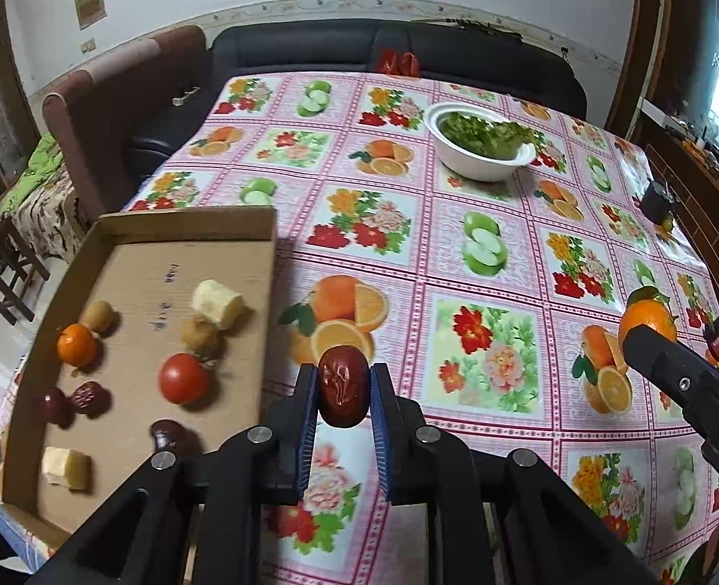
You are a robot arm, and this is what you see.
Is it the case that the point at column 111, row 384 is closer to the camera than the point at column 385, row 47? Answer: Yep
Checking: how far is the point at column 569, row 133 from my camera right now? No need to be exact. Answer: Roughly 43 cm
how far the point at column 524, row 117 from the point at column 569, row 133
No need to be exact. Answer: Roughly 10 cm
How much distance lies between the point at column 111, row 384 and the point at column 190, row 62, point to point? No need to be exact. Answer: Roughly 174 cm
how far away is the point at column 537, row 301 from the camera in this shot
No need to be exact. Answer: Roughly 26 cm
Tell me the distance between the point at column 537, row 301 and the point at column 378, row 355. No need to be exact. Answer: Roughly 16 cm
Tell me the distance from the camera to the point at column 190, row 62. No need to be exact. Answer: Roughly 117 cm
